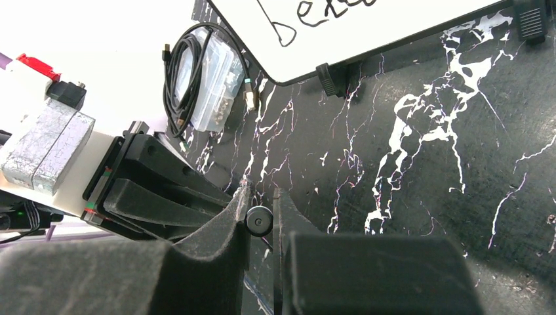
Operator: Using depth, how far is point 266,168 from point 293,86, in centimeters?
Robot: 11.1 centimeters.
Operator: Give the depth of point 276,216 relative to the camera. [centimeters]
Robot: 10.0 centimeters.
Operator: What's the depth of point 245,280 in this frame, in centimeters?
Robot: 7.7 centimeters.
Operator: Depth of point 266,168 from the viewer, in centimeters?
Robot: 37.7 centimeters.
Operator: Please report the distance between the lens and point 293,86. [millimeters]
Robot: 353 millimeters.
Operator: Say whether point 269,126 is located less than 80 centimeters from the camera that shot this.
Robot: Yep.
